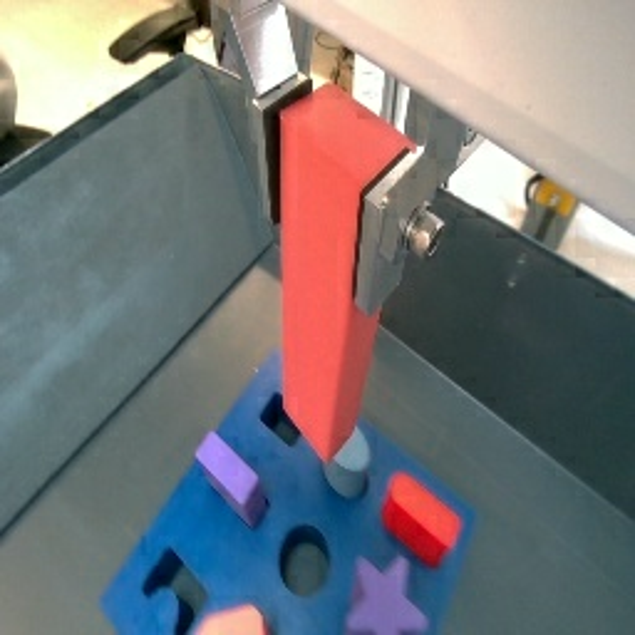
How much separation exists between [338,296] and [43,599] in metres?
0.390

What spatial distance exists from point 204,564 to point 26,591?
187 mm

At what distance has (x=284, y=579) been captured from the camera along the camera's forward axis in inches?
13.77

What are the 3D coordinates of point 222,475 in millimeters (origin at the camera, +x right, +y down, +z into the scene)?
(-70, 93, 304)

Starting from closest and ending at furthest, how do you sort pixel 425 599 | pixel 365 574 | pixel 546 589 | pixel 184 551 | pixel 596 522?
pixel 365 574, pixel 425 599, pixel 184 551, pixel 546 589, pixel 596 522

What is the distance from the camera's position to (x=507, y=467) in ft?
1.315

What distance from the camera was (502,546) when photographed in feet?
1.199

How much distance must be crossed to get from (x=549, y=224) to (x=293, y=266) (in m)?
0.333

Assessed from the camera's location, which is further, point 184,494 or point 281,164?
point 184,494

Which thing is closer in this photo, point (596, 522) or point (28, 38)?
point (596, 522)

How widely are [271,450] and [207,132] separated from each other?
1.109 ft

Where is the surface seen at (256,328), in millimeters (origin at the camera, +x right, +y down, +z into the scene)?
(-68, 11, 494)

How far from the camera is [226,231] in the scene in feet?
1.730

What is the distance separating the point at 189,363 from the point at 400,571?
0.327 metres

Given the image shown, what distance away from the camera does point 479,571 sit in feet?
1.169

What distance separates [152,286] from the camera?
1.547 feet

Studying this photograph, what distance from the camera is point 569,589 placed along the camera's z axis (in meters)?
0.348

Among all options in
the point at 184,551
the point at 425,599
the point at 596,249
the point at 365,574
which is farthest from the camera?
the point at 596,249

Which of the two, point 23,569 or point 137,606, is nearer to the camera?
point 137,606

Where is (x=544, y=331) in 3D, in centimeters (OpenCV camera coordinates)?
(22.2, 1.0, 36.4)

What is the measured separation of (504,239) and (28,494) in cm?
51.1

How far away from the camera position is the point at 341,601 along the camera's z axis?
0.306 m

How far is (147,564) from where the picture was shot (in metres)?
0.322
